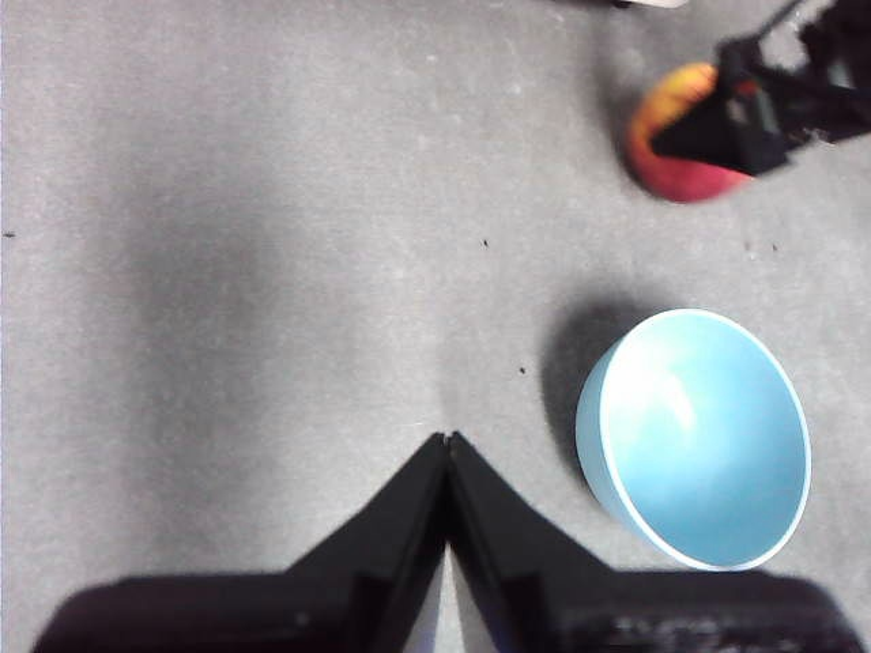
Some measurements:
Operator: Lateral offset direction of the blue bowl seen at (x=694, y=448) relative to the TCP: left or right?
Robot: Right, as far as I can tell.
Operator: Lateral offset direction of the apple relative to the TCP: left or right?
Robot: Right, as far as I can tell.
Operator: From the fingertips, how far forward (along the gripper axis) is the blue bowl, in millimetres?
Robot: 192 mm.
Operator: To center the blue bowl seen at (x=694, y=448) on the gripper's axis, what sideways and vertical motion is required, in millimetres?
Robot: Shift 136 mm to the right and 111 mm down.
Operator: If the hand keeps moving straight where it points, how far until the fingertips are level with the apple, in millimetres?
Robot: Still 265 mm.
